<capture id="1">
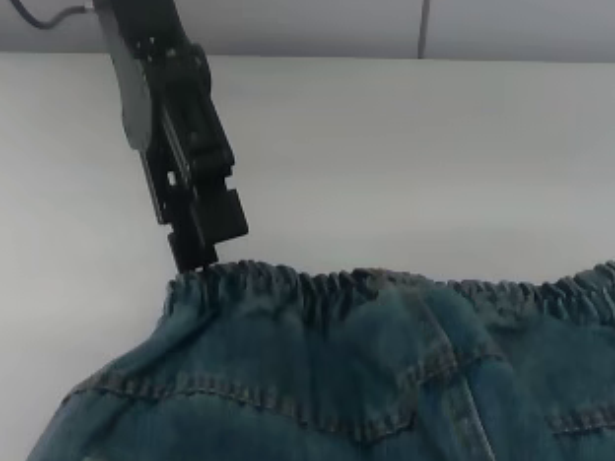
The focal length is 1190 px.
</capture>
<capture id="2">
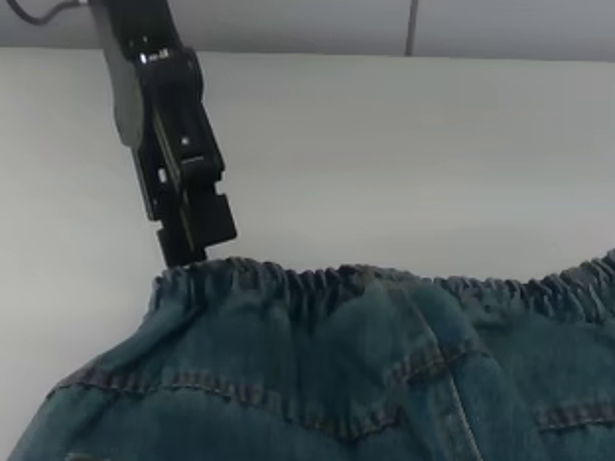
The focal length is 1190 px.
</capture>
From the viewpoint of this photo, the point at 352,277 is twenty inches away.
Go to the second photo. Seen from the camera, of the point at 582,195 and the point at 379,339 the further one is the point at 582,195.
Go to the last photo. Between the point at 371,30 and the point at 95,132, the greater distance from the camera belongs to the point at 371,30.
